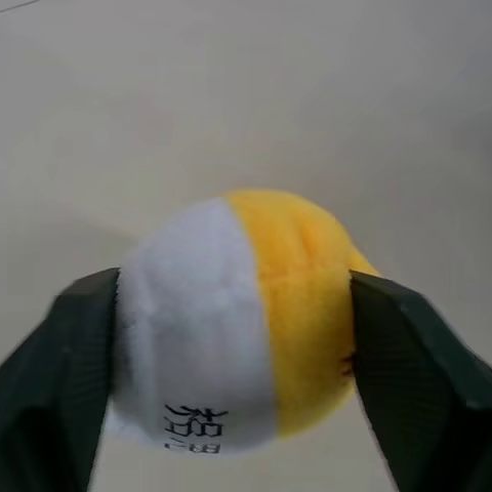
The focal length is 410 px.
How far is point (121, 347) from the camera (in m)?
0.084
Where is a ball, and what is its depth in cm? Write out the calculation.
Location: (235, 342)
Endpoints: (117, 316), (351, 329)
Apparent size = √((351 - 117)² + (329 - 316)²) = 234 px
Real size ≈ 5.0 cm
Depth = focal length · real size / apparent size = 410 · 5.0 / 234 = 8.8 cm
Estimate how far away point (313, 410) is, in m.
0.087
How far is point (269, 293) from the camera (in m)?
0.081
